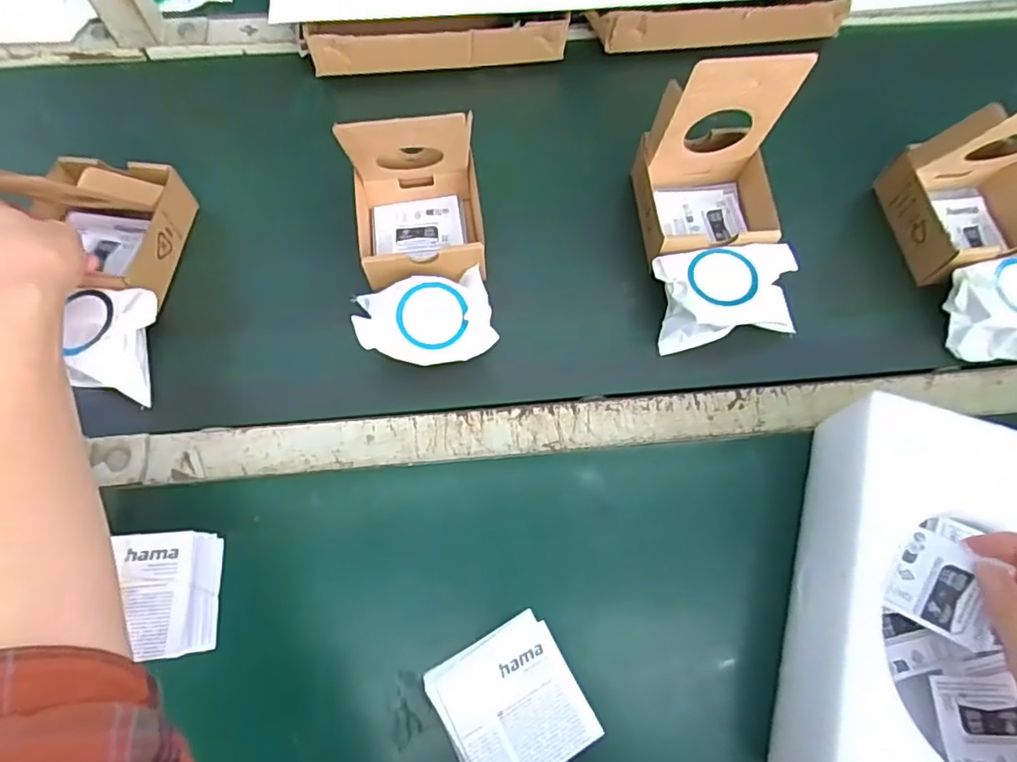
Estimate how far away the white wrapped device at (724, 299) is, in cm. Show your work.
Endpoints: (653, 275), (793, 254)
Real size ≈ 11.6 cm
Apparent size = sqrt((793 - 653)^2 + (275 - 254)^2) = 142 px
Focal length ≈ 590 px
Distance from the camera = focal length * real size / apparent size = 590 * 11.6 / 142 = 48.2 cm
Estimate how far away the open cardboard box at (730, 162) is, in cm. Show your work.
Endpoints: (816, 54), (648, 265)
Real size ≈ 21.5 cm
Apparent size = sqrt((816 - 648)^2 + (265 - 54)^2) = 270 px
Distance from the camera = focal length * real size / apparent size = 590 * 21.5 / 270 = 47.0 cm
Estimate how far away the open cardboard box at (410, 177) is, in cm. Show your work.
Endpoints: (401, 118), (417, 275)
Real size ≈ 12.3 cm
Apparent size = sqrt((417 - 401)^2 + (275 - 118)^2) = 158 px
Distance from the camera = focal length * real size / apparent size = 590 * 12.3 / 158 = 45.9 cm
